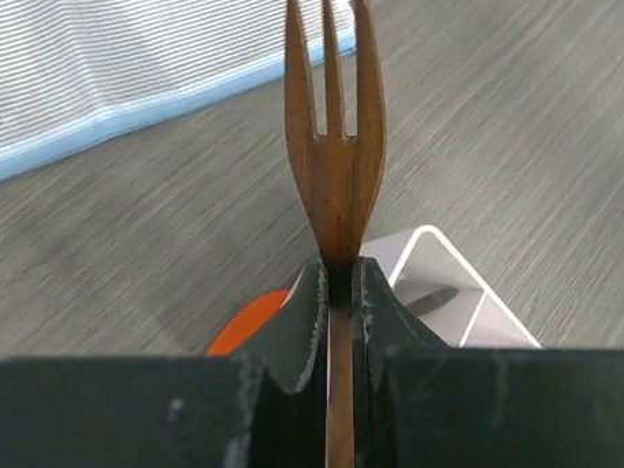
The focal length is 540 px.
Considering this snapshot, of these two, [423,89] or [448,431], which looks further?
[423,89]

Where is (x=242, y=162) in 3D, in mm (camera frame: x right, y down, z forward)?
(-39, -41, 310)

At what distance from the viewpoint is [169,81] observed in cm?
29.9

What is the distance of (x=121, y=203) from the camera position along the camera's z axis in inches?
11.35

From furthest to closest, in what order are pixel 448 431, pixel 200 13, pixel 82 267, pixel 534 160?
pixel 534 160
pixel 200 13
pixel 82 267
pixel 448 431

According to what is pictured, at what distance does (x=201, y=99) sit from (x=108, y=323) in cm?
12.9

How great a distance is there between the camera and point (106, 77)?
0.935 ft

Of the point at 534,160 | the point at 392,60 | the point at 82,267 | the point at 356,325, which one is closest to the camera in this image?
the point at 356,325

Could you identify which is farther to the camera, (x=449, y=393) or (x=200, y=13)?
(x=200, y=13)

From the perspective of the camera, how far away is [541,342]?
0.358m

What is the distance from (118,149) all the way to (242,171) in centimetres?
6.6

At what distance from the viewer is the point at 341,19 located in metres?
0.332

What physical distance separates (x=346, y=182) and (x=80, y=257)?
196 mm

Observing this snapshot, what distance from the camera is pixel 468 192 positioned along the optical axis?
35.3 centimetres

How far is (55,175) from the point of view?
281 millimetres

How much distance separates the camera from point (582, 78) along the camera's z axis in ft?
1.296

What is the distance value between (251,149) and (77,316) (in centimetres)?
12.5

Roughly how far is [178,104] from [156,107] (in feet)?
0.040

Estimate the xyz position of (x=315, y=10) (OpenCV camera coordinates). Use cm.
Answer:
(0.2, -14.0, 32.8)

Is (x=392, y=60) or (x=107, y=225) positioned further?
(x=392, y=60)

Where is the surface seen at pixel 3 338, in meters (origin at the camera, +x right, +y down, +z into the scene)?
(-0.144, 0.049, 0.267)

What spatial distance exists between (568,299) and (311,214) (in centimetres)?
29.8

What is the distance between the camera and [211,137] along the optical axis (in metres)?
0.306
